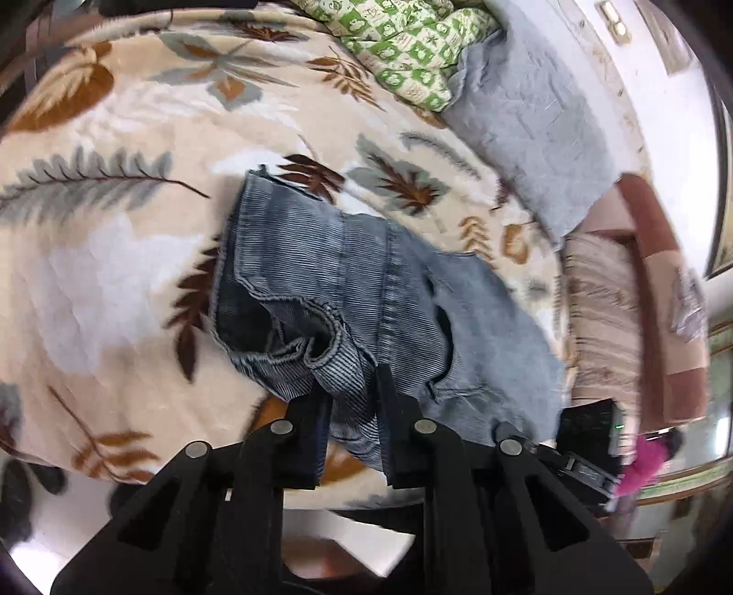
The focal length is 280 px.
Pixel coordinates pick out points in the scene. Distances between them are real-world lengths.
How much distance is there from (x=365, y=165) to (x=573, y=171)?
2.071ft

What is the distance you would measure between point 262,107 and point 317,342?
0.249m

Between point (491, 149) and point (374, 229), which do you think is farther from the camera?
point (491, 149)

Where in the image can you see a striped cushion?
(600, 311)

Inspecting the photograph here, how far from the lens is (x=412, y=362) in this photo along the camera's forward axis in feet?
0.626

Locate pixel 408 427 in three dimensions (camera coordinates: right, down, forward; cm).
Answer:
(1.7, 3.9, 8.1)

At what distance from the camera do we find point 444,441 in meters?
0.069

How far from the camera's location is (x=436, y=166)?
393 millimetres

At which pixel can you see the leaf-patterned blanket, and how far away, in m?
(114, 256), 0.129 m

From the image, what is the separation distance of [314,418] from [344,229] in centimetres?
12.9

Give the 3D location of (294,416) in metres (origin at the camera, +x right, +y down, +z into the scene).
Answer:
(-0.018, 0.037, 0.083)

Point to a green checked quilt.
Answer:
(412, 46)

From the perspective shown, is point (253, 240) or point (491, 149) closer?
point (253, 240)

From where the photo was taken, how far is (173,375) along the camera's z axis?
13.9 cm

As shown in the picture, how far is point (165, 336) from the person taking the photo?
14.1cm

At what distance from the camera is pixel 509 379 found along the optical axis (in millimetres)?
324

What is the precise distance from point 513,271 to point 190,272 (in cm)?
50.9

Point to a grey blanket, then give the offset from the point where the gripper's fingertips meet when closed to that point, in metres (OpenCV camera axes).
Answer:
[526,128], offset (0.375, -0.405, 0.310)

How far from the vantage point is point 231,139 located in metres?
0.196

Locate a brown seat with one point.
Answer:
[664, 274]

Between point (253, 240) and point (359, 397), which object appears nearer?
point (359, 397)

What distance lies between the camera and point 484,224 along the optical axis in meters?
0.440
